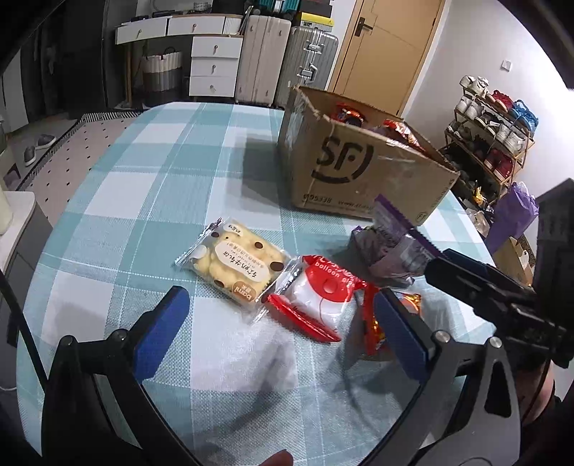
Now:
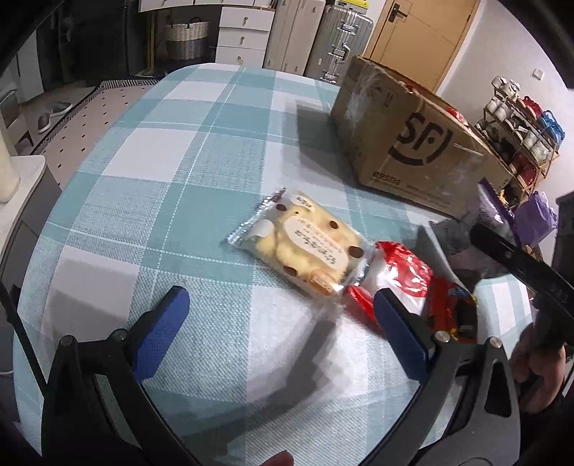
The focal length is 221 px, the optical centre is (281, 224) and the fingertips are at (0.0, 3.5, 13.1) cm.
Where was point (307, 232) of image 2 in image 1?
[233, 253]
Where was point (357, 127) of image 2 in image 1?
[291, 155]
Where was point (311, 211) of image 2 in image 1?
[240, 235]
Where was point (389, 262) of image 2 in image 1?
[308, 273]
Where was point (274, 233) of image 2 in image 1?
[208, 255]
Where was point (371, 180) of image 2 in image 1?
[303, 202]
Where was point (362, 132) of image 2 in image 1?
[293, 159]
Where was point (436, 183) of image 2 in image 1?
[370, 195]
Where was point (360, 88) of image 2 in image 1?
[293, 118]
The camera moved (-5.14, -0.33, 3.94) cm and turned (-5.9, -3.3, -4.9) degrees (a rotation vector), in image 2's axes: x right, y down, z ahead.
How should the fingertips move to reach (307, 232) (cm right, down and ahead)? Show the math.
Match in image 1: (233, 253)
Lens distortion: small
Corrected for the turn = (233, 253) rotated by (5.9, 3.3, 4.9) degrees = (245, 226)
Disparity in x = 245 − 307 = -62 px
Pixels from centre = 245 − 281 = -36 px
Depth = (focal length × move right − pixels from centre × move ahead) ÷ disparity = (221 × (-5.14) − (-36) × 3.94) ÷ (-62) = (-1135.94 − (-141.84)) ÷ (-62) = -994.1 ÷ (-62) = 16.0 cm
Right of the camera = (x − centre x) × depth ÷ focal length = (307 − 281) × 16.0 ÷ 221 = 1.9 cm
Down from the camera = (y − centre y) × depth ÷ focal length = (232 − 224) × 16.0 ÷ 221 = 0.6 cm
Offset = (right, down, depth) − fingertips = (1.9, 0.6, 16.0) − (0.0, 3.5, 13.1) = (1.9, -2.9, 2.9) cm
Between the fingers? no
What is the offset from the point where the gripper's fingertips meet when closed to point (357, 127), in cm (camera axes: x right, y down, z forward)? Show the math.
Match in image 1: (291, 155)
Lens distortion: too large to triangulate
Estimated depth ≈ 23.2 cm
Right of the camera ≈ 9.0 cm
Down from the camera ≈ -11.4 cm
Offset = (right, down, depth) − fingertips = (9.0, -11.4, 23.2) − (0.0, 3.5, 13.1) = (9.0, -14.9, 10.1) cm
Between the fingers? no
